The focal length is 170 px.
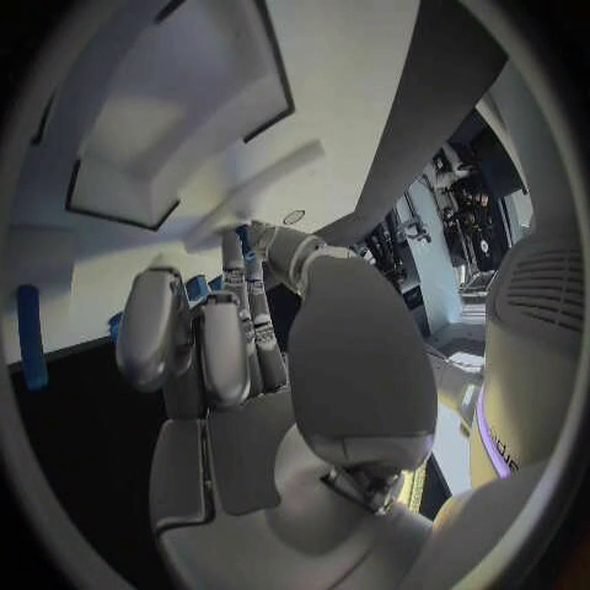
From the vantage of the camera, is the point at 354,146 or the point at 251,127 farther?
the point at 354,146

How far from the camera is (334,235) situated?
12.82 inches

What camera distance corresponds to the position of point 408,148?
0.111m

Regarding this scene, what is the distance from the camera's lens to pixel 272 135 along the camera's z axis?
0.211 ft

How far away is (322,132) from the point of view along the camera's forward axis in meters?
0.074

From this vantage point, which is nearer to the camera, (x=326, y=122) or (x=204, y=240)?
(x=326, y=122)

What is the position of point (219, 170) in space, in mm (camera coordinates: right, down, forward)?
(-34, -48, 67)

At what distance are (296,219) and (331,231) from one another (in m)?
0.149

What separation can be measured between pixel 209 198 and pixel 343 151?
0.300ft

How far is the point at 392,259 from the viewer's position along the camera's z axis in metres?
0.534

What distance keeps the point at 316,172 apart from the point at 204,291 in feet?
0.458

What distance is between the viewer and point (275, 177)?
89mm

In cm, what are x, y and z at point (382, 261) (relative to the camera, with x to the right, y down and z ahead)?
(34.5, -9.9, 55.7)

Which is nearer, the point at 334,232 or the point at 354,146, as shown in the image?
the point at 354,146

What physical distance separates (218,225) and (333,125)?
0.286 feet

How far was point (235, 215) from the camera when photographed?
103 millimetres

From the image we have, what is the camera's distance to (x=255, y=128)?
42 mm

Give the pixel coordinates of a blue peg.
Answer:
(30,339)
